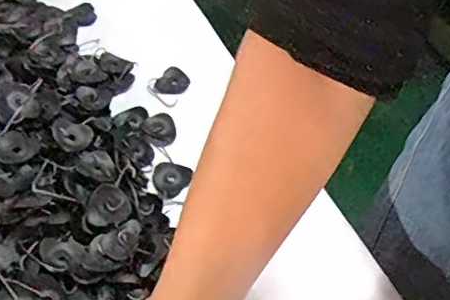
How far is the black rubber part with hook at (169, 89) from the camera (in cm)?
63.1
